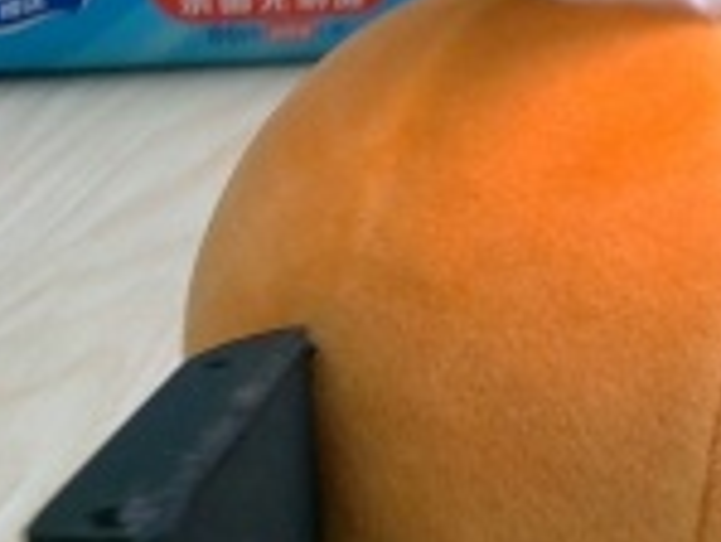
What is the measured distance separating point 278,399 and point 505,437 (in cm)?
1.8

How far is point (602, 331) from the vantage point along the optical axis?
7.9cm

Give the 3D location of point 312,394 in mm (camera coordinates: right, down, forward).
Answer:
(-4, 11, 93)

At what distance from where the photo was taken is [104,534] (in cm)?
6.7

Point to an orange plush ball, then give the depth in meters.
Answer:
(660, 447), 0.078 meters

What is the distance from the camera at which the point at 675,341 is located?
0.077m

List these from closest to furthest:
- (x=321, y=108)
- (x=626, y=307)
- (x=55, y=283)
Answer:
(x=626, y=307)
(x=321, y=108)
(x=55, y=283)

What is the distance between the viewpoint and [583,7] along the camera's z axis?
9.2 centimetres

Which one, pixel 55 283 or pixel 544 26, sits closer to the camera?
pixel 544 26

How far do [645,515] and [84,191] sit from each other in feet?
0.685

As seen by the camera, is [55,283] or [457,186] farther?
[55,283]

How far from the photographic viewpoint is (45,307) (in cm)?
23.7

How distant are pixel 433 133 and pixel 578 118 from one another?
0.013 metres

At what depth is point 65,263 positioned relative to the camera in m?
0.247

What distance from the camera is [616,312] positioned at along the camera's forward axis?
0.079 meters

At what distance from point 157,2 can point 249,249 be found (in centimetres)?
19.6

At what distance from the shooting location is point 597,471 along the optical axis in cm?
8.0

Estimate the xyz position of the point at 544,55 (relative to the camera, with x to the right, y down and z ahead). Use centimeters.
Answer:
(1.6, -1.9, 9.0)
